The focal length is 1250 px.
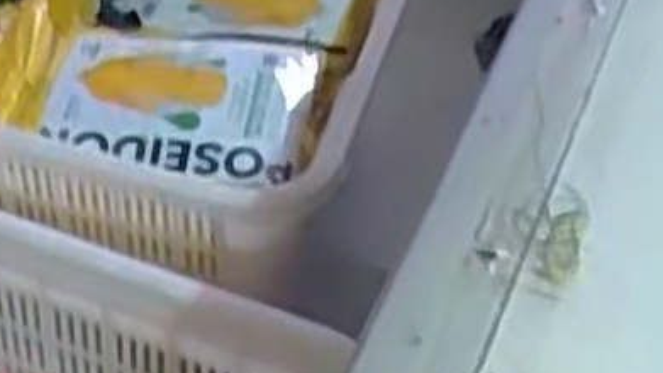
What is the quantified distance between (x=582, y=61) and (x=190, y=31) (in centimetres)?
83.3

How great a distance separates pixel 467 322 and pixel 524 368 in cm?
3.1

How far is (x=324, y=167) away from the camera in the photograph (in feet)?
3.839

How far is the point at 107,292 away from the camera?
1.082m

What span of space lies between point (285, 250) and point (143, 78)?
247 millimetres

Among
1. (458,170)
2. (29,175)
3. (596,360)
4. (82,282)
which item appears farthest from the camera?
(29,175)

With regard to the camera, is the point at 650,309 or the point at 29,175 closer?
the point at 650,309

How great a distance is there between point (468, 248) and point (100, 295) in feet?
1.875

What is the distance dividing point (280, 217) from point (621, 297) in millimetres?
651

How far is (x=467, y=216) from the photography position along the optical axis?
23.30 inches

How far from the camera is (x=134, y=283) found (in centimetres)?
108.2

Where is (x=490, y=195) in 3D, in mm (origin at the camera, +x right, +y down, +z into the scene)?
(75, 4, 602)

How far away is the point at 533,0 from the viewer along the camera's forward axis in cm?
69.1

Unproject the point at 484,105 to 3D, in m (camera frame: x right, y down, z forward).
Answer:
(0.076, -0.041, 0.634)

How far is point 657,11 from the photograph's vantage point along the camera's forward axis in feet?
2.285

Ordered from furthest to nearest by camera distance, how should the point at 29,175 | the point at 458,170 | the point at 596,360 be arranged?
1. the point at 29,175
2. the point at 458,170
3. the point at 596,360

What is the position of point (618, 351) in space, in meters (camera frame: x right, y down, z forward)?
(0.121, 0.070, 0.548)

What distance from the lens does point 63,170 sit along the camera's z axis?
1217 mm

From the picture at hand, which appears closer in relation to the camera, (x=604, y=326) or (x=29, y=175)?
(x=604, y=326)

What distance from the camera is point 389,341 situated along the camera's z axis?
53.9 cm

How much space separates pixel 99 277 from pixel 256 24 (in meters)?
0.466

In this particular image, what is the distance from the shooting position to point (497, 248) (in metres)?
0.581
